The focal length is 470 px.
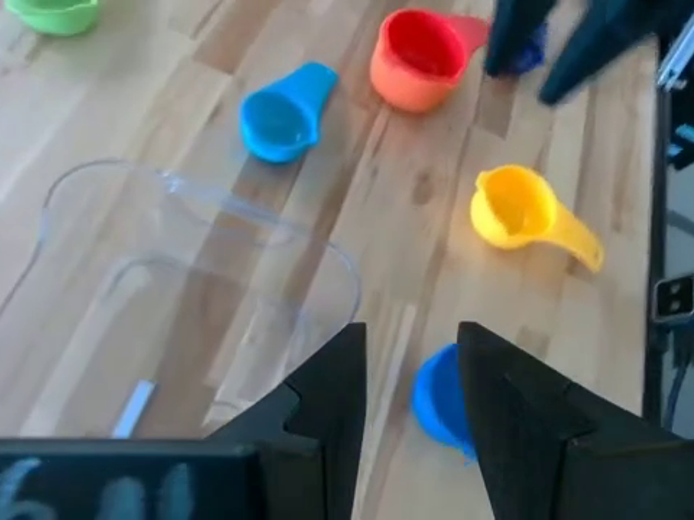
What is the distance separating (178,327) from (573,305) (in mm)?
344

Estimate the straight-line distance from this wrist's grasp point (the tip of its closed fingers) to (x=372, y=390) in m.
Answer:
0.259

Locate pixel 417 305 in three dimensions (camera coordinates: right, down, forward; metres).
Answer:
(0.059, 0.038, 0.389)

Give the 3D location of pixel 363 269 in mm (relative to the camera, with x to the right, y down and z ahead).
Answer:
(14, 8, 389)

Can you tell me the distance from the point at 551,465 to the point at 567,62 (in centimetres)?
16.9

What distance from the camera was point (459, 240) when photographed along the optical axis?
42.2 cm

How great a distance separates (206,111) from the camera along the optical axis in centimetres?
40.5

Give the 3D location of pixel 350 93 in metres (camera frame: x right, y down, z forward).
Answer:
(0.004, -0.160, 0.450)

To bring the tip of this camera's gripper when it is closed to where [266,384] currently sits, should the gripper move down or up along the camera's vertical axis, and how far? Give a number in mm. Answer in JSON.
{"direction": "down", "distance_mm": 70}

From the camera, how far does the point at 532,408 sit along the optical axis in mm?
66

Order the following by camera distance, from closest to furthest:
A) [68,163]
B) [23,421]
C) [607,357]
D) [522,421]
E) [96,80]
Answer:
1. [522,421]
2. [23,421]
3. [68,163]
4. [96,80]
5. [607,357]

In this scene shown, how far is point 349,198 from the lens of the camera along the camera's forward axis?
0.409 meters

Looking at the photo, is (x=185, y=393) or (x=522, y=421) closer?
(x=522, y=421)

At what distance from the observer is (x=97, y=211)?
355mm

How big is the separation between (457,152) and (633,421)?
0.422 m

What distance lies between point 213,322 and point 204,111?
0.600 ft

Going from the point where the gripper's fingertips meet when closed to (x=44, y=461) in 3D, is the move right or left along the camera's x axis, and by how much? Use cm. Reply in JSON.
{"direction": "left", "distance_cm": 4.0}

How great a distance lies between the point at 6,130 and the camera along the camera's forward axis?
1.179 feet

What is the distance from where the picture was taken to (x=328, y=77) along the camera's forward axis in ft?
1.436

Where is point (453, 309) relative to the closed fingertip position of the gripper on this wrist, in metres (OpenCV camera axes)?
(0.074, 0.023, 0.287)

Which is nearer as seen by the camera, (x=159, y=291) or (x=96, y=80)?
(x=159, y=291)

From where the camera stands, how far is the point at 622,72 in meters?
0.567

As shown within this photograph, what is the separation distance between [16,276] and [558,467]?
366mm

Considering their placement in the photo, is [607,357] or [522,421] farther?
[607,357]

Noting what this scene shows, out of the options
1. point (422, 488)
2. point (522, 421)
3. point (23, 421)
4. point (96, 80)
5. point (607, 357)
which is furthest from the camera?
point (607, 357)

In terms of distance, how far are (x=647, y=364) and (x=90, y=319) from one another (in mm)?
471

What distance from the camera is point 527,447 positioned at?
0.068 meters
